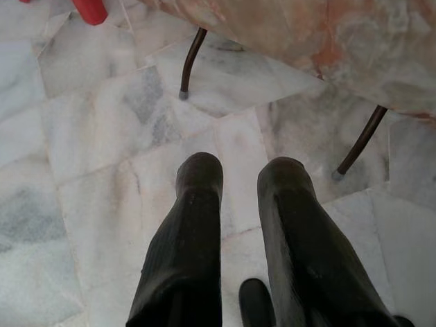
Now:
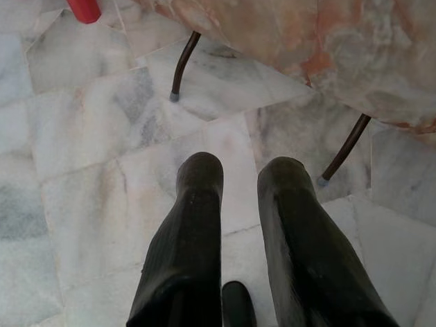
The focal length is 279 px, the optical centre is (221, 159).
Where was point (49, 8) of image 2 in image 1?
[57, 12]
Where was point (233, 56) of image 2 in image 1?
[242, 49]
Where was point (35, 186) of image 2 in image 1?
[52, 189]
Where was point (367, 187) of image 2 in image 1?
[385, 180]
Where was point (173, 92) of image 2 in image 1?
[182, 90]
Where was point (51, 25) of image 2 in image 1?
[60, 29]
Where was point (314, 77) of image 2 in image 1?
[326, 70]
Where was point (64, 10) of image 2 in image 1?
[72, 13]
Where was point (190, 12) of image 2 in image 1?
[195, 8]
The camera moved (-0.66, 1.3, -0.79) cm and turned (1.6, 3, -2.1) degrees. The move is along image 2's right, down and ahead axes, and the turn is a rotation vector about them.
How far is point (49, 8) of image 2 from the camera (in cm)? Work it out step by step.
In image 1: (57, 12)
Lens distortion: small
Corrected for the turn = (57, 12) rotated by (-1.6, -3, 2.1) degrees = (45, 11)
Shift in x = 45 - 49 = -4 px, too small to triangulate
Depth ≈ 92.2 cm
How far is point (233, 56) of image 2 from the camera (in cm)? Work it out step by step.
In image 1: (242, 49)
Lens distortion: small
Corrected for the turn = (242, 49) rotated by (-1.6, -3, 2.1) degrees = (231, 59)
Shift in y = 59 - 56 = 3 px, too small to triangulate
Depth ≈ 86.5 cm
